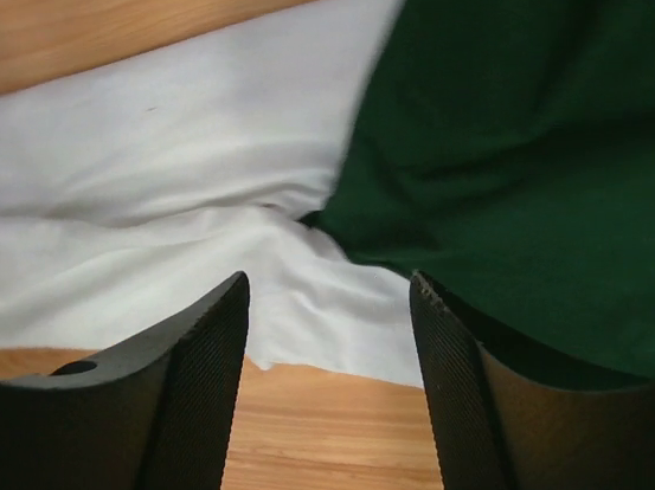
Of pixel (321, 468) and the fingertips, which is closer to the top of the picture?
The fingertips are nearer the top of the picture than pixel (321, 468).
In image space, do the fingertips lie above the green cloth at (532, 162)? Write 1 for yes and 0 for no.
0.
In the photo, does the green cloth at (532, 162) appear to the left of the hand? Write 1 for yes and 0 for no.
0
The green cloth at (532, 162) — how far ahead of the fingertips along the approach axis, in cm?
6.6 centimetres more.
